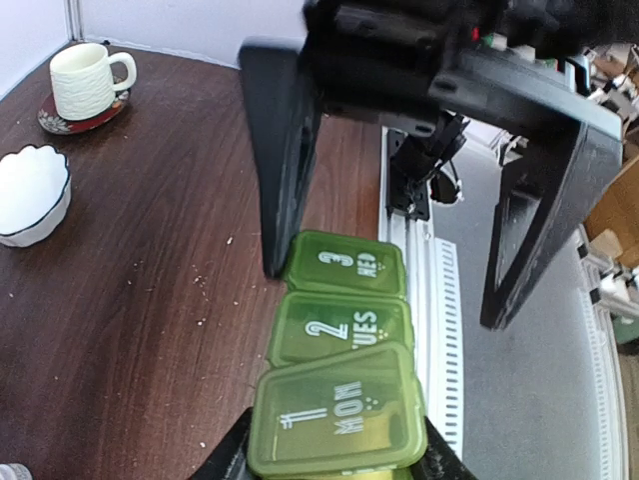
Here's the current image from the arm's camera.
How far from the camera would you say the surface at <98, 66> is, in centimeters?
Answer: ~34.4 centimeters
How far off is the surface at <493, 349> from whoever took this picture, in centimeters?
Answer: ~41.2 centimeters
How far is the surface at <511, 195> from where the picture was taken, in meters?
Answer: ~0.131 meters
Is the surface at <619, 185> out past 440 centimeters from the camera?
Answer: no
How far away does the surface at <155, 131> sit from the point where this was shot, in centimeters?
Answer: ~42.7 centimeters
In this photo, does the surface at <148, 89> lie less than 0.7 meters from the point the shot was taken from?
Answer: yes
